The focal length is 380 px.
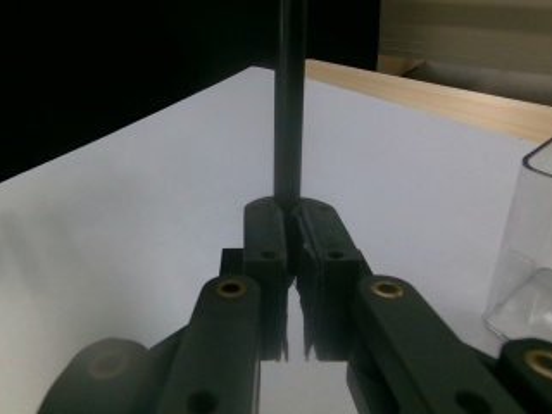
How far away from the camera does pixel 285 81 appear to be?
8.0 cm

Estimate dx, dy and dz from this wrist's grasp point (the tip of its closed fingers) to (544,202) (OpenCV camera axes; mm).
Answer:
(96, -8, 29)

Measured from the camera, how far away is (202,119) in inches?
18.26

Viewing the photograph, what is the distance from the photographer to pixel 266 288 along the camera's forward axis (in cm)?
7.4

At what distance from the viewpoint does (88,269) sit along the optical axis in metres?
0.289

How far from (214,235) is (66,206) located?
0.180 m

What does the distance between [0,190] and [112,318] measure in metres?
0.290

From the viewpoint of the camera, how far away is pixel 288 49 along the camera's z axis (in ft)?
0.254

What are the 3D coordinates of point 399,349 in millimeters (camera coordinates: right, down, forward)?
(17, 20, 54)

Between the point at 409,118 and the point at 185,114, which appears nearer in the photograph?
the point at 409,118

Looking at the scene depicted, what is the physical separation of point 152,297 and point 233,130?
0.230 metres

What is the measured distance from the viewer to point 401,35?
60.91 inches

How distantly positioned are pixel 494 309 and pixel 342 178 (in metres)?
0.158

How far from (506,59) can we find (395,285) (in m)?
1.543

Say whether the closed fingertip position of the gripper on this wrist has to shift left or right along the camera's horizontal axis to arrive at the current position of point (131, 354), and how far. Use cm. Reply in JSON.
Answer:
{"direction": "left", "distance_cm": 2.3}

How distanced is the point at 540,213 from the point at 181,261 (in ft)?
0.717

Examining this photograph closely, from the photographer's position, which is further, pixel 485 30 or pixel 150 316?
pixel 485 30

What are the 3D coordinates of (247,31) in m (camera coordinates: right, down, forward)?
(-0.070, -0.421, 0.894)

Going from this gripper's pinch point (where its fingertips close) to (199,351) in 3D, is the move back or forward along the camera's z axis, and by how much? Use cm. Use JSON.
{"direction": "back", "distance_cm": 6.1}

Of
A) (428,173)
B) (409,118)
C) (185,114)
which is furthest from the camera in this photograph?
(185,114)

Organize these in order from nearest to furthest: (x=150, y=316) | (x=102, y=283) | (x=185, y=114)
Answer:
(x=150, y=316)
(x=102, y=283)
(x=185, y=114)

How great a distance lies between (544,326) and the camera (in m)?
0.172

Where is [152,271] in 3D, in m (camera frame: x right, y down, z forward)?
(-0.092, 0.048, 0.275)

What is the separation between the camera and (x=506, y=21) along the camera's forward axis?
1250mm

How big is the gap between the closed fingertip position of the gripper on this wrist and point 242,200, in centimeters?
21.1

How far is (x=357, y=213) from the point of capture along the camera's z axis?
28.5cm

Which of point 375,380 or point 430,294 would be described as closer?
point 375,380
